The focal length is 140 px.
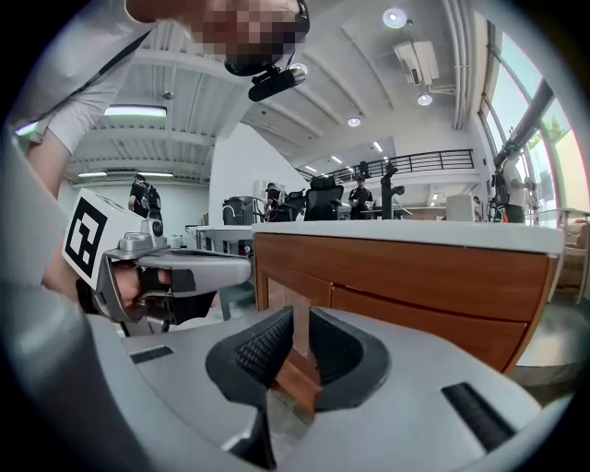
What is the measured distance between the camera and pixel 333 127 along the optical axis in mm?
7093

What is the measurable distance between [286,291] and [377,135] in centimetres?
864.7

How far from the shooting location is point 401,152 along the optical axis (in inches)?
204.58

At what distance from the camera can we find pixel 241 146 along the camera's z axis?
363.8cm

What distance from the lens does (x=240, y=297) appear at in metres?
1.149

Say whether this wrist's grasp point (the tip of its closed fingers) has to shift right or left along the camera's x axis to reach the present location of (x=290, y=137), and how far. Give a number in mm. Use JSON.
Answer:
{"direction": "left", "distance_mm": 478}

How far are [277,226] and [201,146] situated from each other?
4557mm

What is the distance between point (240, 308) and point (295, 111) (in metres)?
8.429

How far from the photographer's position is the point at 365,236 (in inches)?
7.14

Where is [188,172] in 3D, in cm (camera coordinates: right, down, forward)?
(-432.3, -240.8, 436.1)

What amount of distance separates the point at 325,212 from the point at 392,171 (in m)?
1.371

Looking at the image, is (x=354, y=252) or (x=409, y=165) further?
(x=409, y=165)

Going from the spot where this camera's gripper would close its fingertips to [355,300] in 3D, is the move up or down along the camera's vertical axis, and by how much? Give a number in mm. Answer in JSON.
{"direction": "down", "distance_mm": 49}

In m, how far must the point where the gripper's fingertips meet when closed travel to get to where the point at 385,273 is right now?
0.134

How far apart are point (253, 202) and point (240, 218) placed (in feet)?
1.532

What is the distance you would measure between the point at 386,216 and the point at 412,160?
24.385ft

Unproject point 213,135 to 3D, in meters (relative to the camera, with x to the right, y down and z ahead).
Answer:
(-2.134, -2.486, 2.725)

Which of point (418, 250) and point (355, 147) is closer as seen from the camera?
point (418, 250)

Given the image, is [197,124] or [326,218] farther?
[197,124]

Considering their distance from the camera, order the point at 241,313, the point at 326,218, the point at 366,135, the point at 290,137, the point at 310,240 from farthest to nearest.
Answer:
the point at 290,137, the point at 366,135, the point at 326,218, the point at 241,313, the point at 310,240

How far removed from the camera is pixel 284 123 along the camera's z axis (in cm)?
654.3

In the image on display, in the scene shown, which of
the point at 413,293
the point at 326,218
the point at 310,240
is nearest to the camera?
the point at 413,293

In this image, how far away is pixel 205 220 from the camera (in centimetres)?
355.7

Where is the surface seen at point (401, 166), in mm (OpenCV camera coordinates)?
(4925, -3241, 5366)

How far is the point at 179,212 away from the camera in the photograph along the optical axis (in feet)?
15.379

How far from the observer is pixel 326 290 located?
234 mm

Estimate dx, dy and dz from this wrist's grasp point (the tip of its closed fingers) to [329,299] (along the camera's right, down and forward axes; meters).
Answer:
(0.062, 0.062, 0.122)
